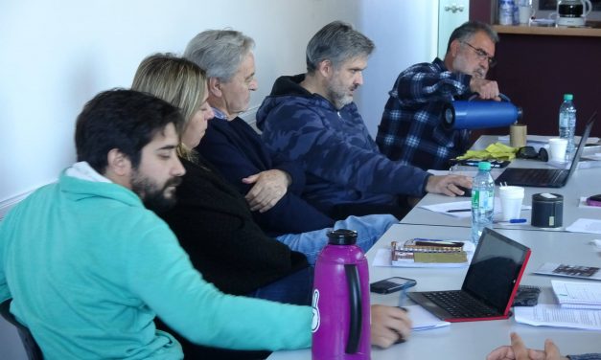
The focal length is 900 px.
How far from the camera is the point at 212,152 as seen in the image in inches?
107

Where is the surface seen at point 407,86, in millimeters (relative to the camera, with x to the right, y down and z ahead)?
(476, -414, 4000)

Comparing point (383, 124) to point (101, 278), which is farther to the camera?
point (383, 124)

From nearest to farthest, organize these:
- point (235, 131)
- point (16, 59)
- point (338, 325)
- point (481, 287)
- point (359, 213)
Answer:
point (338, 325), point (481, 287), point (16, 59), point (235, 131), point (359, 213)

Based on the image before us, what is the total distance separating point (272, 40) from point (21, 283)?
8.97ft

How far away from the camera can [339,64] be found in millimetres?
3510

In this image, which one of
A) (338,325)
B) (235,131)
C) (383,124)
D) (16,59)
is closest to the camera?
(338,325)

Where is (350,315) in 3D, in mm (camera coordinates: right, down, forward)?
(81, 221, 1471)

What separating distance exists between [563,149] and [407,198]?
65cm

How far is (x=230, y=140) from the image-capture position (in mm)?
2791

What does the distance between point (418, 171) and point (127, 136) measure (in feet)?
5.32

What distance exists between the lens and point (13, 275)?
1.74m

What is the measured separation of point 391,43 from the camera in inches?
273

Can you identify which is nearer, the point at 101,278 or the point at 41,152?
the point at 101,278

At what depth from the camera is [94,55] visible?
108 inches

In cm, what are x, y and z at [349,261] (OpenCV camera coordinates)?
(8, 13, 147)

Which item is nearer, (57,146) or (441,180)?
(57,146)

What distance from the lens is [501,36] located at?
5.86 m

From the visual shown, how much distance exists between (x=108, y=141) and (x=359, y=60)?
197 cm

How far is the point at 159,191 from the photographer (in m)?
1.81

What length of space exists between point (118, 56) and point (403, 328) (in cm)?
159

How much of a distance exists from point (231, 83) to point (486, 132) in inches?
132

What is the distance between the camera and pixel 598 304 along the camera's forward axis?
1845mm
